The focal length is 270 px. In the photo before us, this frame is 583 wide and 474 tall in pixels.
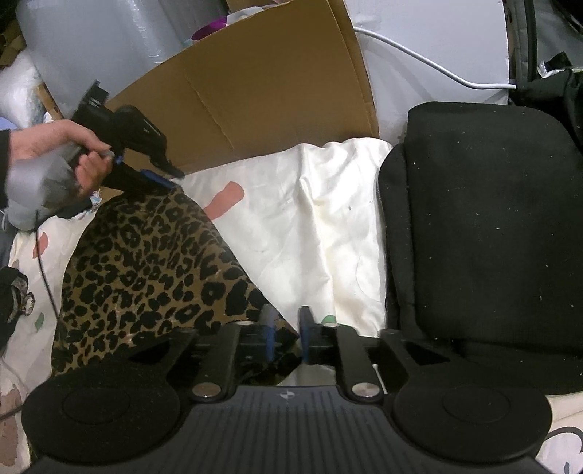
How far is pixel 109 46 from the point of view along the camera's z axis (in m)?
0.355

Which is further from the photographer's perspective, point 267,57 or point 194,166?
point 194,166

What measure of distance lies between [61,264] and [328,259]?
0.560 meters

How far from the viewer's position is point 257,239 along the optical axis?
0.281 metres

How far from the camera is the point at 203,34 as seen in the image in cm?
32.2

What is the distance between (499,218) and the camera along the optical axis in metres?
0.152

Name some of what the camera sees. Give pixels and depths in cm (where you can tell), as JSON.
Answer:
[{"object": "white cable", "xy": [438, 68]}, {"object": "black cushion", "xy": [481, 233], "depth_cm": 15.4}, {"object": "cream sheet", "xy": [310, 219], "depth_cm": 25.7}, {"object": "garment", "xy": [153, 270]}]

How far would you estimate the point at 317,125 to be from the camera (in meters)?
0.344

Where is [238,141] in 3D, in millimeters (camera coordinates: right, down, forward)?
(-81, -169, 410)

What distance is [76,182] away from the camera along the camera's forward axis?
224mm

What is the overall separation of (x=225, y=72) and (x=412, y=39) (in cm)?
24.6

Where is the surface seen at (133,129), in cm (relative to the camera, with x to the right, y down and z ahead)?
(-17.8, -13.3, 25.4)

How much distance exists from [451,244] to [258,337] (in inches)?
5.64

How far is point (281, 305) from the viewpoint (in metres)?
0.217

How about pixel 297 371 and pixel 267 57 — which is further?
pixel 267 57

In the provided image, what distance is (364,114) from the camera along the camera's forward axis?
1.022 ft

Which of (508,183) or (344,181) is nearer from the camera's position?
(508,183)

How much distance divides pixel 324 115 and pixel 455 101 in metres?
0.177
